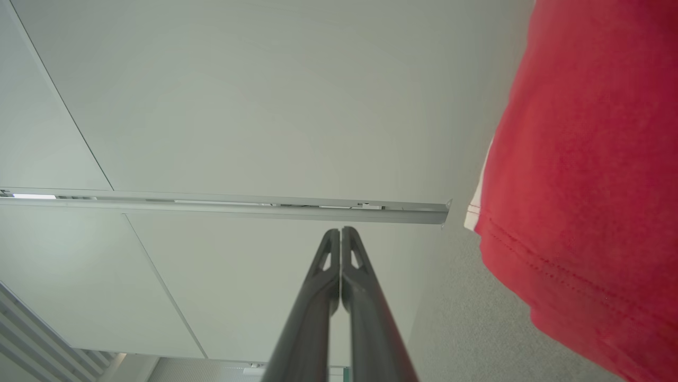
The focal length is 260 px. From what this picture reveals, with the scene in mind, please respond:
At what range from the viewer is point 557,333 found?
4.24 inches

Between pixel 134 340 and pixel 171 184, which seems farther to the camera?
pixel 134 340

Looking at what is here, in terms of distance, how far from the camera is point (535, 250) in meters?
0.113

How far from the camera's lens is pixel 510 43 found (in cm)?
28.5

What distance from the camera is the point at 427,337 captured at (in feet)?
1.609

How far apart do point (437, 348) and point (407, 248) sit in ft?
1.439

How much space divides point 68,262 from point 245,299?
756 millimetres

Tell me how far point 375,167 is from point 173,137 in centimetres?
56.3

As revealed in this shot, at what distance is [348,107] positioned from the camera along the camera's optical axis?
62.4cm

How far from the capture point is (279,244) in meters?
0.889

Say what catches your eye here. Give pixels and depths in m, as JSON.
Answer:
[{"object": "garment", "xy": [583, 184], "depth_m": 0.101}]

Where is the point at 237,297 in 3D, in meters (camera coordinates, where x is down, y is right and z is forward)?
(0.358, -0.420, 1.073)

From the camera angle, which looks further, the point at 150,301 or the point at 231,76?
the point at 150,301

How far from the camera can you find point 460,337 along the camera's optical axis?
346 millimetres

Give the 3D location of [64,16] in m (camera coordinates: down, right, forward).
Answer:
(-0.455, -0.644, 0.564)

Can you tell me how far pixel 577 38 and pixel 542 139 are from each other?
4.2 centimetres

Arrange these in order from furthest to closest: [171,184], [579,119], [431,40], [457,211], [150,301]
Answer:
[150,301], [171,184], [431,40], [457,211], [579,119]

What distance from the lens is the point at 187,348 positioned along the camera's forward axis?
1364mm
